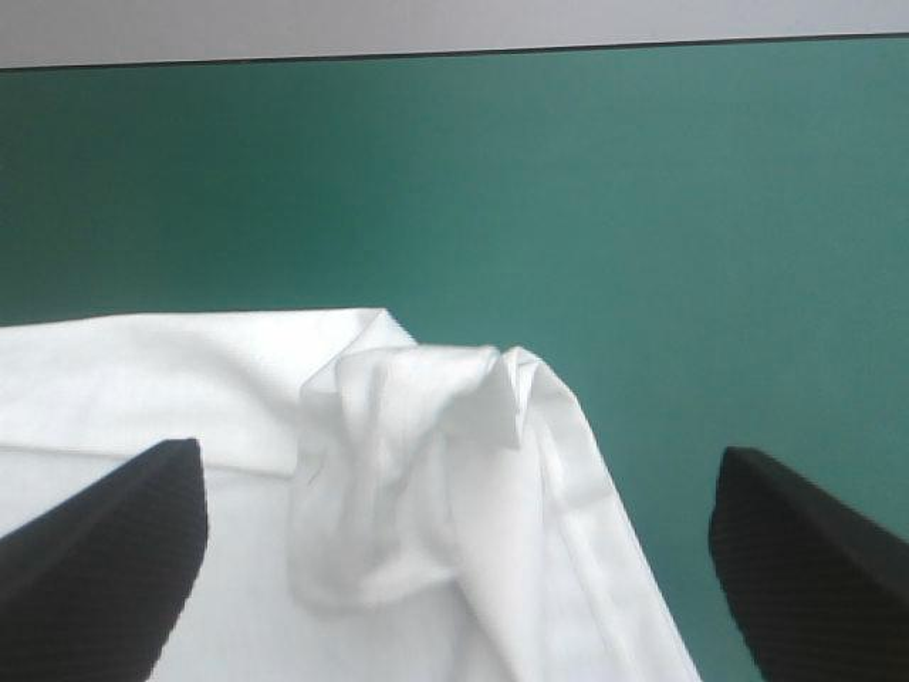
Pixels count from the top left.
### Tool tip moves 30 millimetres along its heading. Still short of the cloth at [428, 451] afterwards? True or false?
True.

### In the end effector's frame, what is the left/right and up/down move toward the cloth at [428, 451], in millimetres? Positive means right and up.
-8, -28

